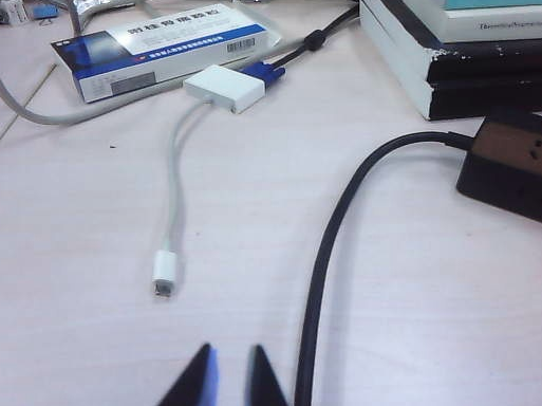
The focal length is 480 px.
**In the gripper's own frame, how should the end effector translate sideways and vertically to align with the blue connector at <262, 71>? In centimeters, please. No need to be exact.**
left: 1; down: 6

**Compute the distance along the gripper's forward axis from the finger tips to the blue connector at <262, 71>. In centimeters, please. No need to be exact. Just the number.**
35

